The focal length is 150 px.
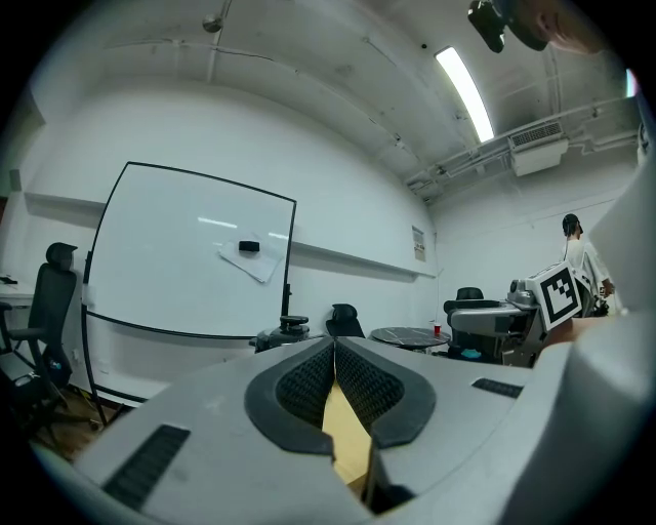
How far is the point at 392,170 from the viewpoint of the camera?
7.153 feet

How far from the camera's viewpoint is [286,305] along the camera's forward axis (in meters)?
0.869

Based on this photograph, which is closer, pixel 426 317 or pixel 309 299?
pixel 309 299

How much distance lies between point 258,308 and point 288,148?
1.370m

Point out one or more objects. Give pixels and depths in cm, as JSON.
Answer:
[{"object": "cooker", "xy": [282, 331], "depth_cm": 43.5}]

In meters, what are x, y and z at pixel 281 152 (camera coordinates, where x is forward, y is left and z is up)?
(1.161, 0.430, 0.971)

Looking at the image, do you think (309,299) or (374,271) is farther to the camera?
(374,271)

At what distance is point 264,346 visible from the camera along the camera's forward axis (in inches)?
15.17

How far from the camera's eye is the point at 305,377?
7.5cm

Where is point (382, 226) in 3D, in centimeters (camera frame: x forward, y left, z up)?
(177.6, -62.9, 43.7)

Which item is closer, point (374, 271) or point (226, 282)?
point (226, 282)

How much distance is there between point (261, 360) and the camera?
0.243 feet

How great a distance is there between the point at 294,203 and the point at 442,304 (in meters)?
2.848

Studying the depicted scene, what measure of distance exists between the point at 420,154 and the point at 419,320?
2.648 m

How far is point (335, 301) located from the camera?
4.640 ft

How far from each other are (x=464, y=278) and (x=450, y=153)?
81.16 inches

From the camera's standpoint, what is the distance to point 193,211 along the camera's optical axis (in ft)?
2.106

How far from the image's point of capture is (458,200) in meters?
2.341
